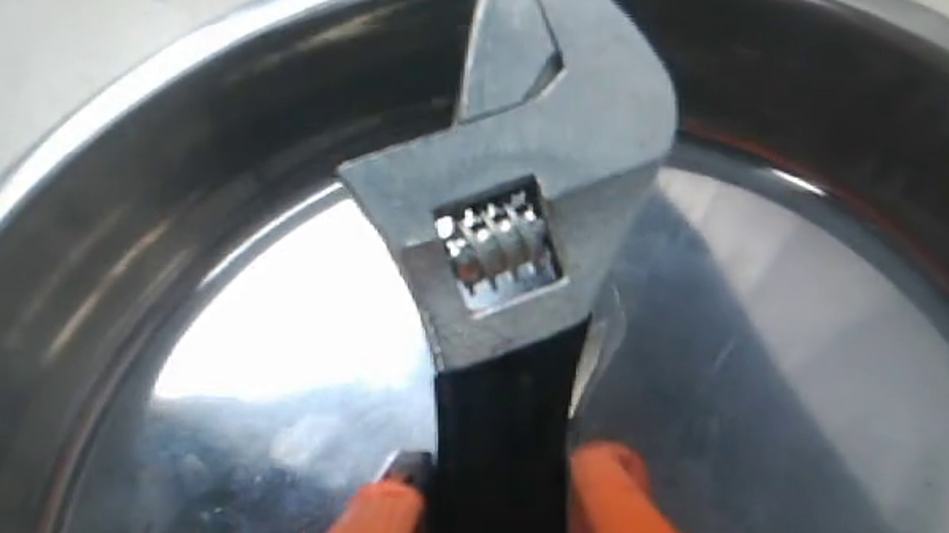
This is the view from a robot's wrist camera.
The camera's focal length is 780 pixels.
Q1. Distance the end effector must still advance to come level with the steel bowl near [826, 346]? No need to be exact.
A1. 0.02 m.

Q2. How distant is the adjustable wrench near [524, 189] from the gripper fingertips?
1. 0.05 m
2. 0.02 m
3. 0.03 m
A2. 1. 0.05 m

Q3. To have my jaws aim straight at the steel bowl near [826, 346], which way in my camera view: up or down?
1. down
2. up
A3. 2. up

Q4. Exercise: find the lateral displacement from the fingertips to the steel bowl near [826, 346].
1. 0.06 m left
2. 0.06 m right
A4. 2. 0.06 m right

